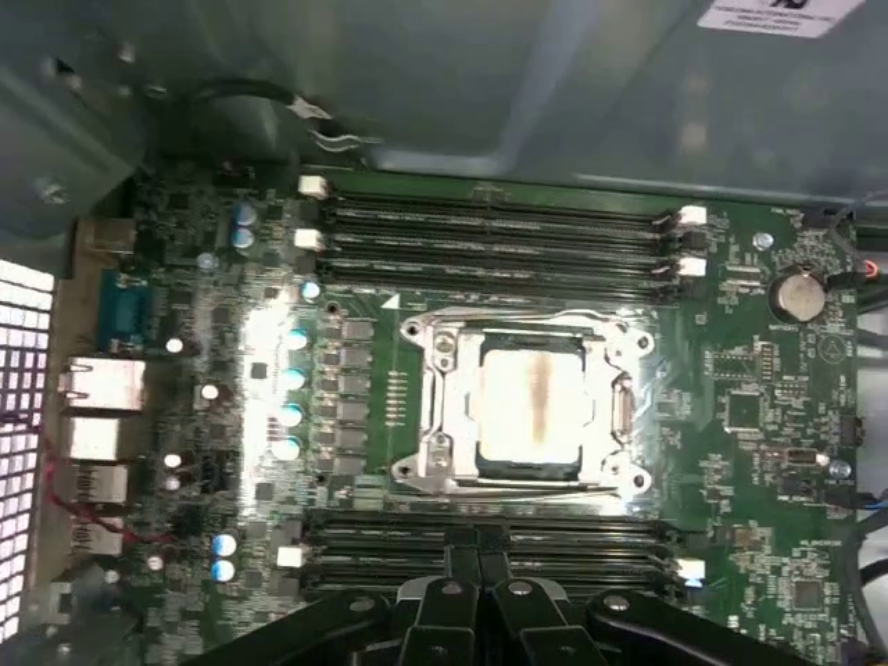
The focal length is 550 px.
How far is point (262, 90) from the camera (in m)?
0.17
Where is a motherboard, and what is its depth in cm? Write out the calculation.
Pixel: (353, 361)
Endpoints: (75, 413), (855, 412)
Apparent size = √((855 - 75)² + (413 - 412)²) = 780 px
True size ≈ 30.4 cm
Distance = focal length · true size / apparent size = 550 · 30.4 / 780 = 21.4 cm
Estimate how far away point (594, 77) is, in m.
0.15
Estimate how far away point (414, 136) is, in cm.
20.3
